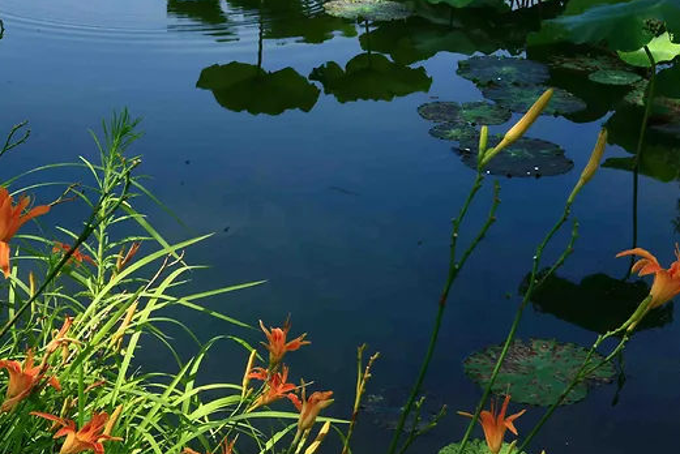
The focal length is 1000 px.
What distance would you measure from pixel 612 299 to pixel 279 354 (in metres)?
1.72

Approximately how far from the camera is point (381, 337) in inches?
91.5

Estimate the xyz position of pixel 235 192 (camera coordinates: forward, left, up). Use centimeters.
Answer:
(294, 31, 10)

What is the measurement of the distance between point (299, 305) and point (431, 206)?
2.37 feet

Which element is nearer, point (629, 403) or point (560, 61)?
point (629, 403)

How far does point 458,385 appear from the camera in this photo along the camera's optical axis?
7.19 ft

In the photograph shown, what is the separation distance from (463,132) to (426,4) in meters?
1.87

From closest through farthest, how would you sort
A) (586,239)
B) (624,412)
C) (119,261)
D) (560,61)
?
(119,261), (624,412), (586,239), (560,61)

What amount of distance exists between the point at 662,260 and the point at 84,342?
70.2 inches

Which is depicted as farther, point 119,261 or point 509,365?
point 509,365

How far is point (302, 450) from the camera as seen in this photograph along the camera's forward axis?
181 centimetres

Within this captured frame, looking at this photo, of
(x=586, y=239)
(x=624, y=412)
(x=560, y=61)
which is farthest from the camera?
(x=560, y=61)

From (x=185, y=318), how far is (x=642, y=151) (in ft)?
6.15

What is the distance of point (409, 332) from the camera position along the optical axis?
2362 millimetres

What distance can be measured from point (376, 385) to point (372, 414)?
0.33ft

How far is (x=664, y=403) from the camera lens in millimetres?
2196

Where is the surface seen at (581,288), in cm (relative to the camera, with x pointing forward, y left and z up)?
(262, -62, -16)

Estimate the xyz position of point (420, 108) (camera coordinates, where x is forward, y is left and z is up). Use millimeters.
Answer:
(3642, -292, 428)

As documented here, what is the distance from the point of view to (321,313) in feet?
7.81

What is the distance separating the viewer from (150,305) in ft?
4.63

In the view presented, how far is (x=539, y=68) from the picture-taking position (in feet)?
13.3

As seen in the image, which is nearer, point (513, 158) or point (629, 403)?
point (629, 403)

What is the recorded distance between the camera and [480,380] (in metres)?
2.20
